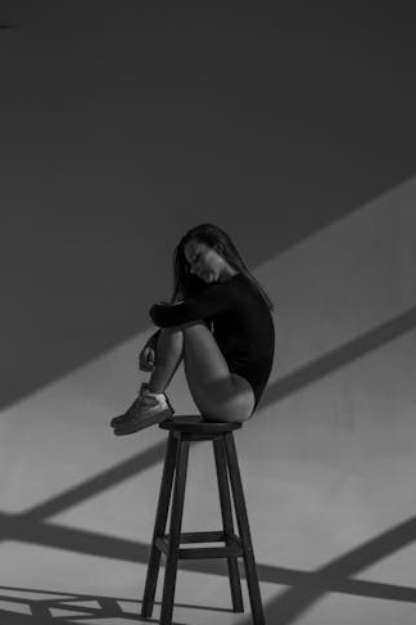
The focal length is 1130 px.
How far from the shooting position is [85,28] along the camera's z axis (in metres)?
5.07

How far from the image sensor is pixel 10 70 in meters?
5.13

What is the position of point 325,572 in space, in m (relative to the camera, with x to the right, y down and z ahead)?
(0.48, 1.06, 4.62)

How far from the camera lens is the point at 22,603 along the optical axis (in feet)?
13.5

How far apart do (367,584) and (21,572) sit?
1.39m

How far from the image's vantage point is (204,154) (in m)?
4.93

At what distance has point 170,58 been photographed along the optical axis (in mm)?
4967

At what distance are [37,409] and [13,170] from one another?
3.59 feet

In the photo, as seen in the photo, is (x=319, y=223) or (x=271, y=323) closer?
(x=271, y=323)

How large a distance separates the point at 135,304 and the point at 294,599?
4.89ft

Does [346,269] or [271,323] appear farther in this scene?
[346,269]

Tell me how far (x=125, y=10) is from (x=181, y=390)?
171 cm

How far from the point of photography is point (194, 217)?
195 inches

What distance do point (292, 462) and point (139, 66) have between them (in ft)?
6.12

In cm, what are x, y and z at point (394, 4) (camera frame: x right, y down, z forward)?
(78, -128, 472)

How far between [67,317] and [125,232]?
0.46m

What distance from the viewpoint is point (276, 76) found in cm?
485

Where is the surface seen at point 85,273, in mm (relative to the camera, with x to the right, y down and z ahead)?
(-552, -176, 5053)

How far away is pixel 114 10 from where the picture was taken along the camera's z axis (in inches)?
198

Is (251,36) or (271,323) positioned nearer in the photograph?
(271,323)

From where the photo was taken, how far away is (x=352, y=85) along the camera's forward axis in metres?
4.77
